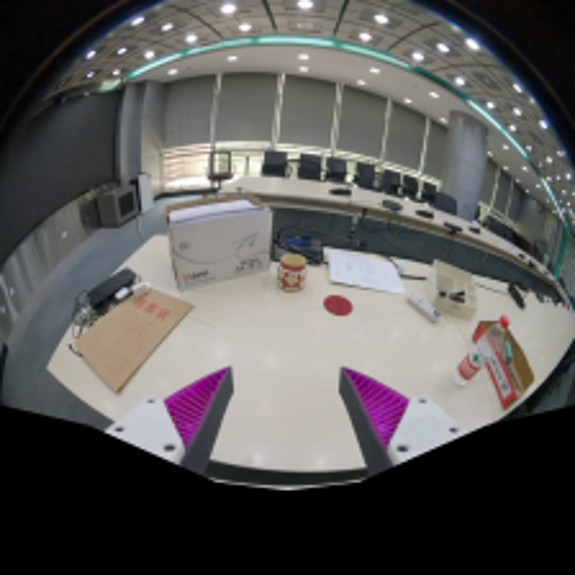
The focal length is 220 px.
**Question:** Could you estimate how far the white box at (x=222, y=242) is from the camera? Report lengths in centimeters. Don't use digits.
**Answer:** sixty-two centimetres

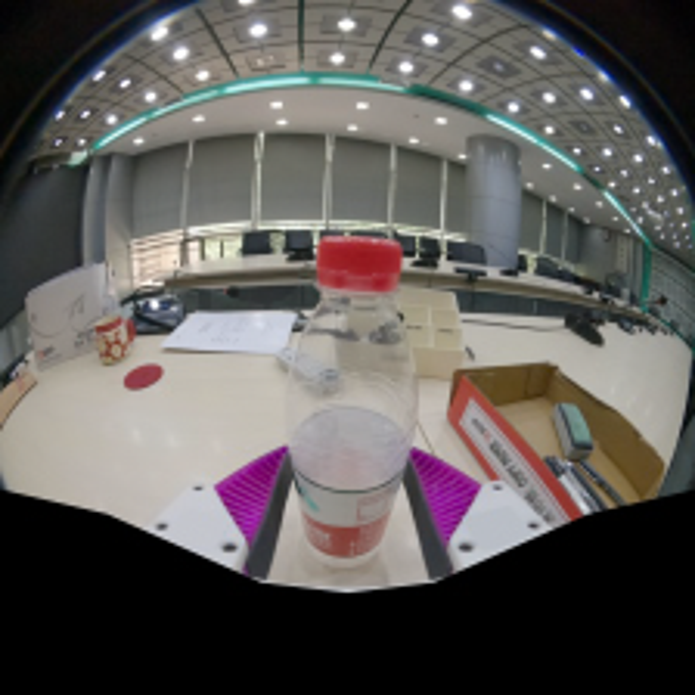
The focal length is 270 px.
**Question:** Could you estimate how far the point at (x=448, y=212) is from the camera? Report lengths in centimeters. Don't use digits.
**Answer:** five hundred thirty-three centimetres

